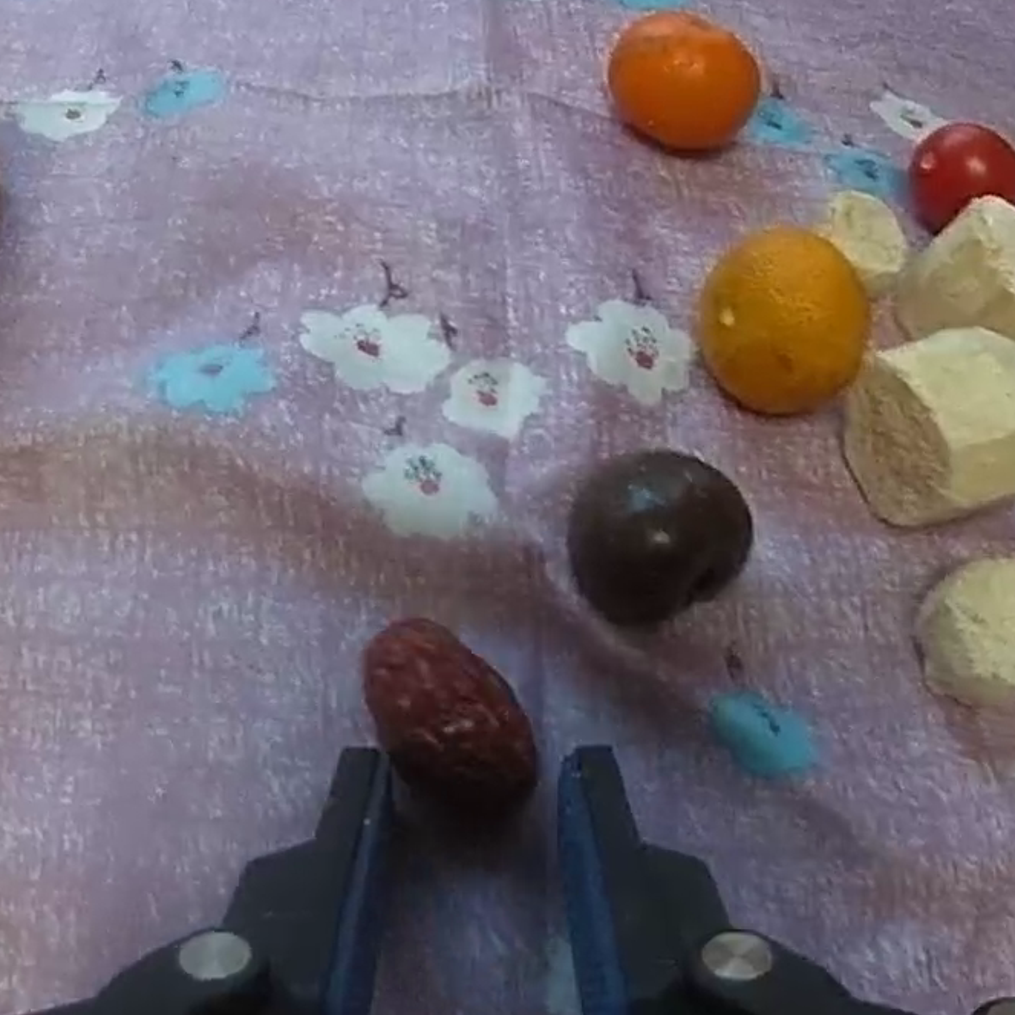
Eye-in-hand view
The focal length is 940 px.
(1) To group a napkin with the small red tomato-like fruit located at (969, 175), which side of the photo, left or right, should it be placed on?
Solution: right
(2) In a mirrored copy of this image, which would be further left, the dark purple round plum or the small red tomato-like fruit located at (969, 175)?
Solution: the small red tomato-like fruit
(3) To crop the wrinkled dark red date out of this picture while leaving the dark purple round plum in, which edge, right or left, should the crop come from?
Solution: left
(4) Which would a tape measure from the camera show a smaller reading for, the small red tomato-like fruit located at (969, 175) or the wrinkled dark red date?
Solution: the wrinkled dark red date
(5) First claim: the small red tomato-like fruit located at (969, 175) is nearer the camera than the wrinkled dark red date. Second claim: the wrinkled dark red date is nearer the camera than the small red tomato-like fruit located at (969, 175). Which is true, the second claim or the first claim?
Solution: the second claim
